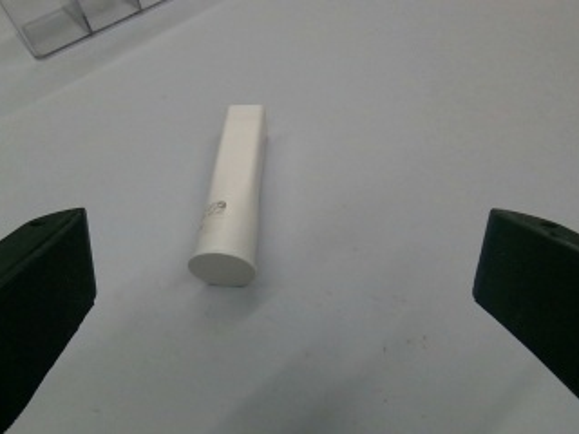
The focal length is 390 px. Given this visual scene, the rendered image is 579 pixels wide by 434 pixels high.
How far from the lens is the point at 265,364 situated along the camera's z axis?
0.148 metres

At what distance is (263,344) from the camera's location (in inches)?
6.00

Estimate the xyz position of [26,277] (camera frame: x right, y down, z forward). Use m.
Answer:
(-0.045, 0.010, 0.064)

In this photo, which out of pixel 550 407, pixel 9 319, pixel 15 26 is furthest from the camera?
pixel 15 26

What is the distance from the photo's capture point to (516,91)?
0.225 meters

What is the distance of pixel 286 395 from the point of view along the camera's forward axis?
0.142 meters

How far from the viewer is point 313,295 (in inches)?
6.43

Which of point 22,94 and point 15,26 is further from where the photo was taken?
point 15,26

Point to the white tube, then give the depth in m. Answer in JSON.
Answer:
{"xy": [230, 194], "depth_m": 0.165}

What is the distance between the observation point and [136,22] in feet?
0.943

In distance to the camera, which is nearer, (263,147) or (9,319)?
(9,319)

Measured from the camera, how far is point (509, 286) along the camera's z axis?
90 mm

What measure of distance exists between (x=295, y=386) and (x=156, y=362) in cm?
5.5

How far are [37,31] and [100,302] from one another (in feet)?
0.814

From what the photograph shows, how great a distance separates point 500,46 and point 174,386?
0.855ft

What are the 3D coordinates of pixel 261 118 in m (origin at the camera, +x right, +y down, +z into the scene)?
(-0.014, -0.049, 0.195)

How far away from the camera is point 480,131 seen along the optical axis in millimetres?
210

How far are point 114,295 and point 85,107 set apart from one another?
13.5cm
